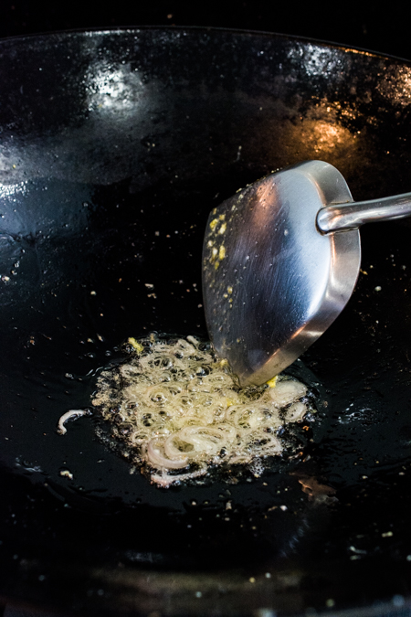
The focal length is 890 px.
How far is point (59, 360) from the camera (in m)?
0.424
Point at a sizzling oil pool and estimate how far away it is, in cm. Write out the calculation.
Pixel: (196, 411)
Edges: (94, 395), (308, 430)
Span in pixels = sqrt((308 - 94)**2 + (430 - 395)**2) = 217 px
True span ~ 9.8 cm
Depth = focal length * true span / span in pixels = 890 * 9.8 / 217 = 40.2 cm
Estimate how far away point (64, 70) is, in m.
0.486
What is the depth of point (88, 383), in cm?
41.7
